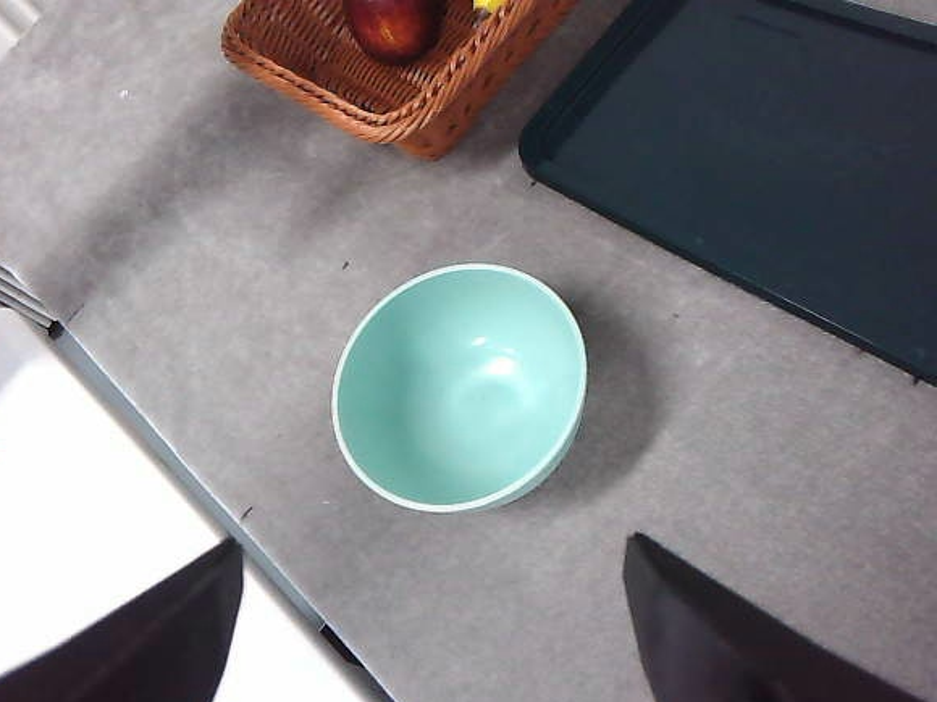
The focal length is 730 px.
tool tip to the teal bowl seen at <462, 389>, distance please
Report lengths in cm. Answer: 25.4 centimeters
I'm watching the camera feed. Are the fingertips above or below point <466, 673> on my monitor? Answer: Above
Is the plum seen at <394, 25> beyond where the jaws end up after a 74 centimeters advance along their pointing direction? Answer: Nope
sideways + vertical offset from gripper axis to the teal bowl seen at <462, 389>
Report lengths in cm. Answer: Right by 1.5 centimeters, down by 6.6 centimeters
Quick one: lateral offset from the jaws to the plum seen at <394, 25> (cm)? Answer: Left by 2.3 centimeters
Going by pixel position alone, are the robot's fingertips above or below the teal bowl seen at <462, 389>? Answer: Below
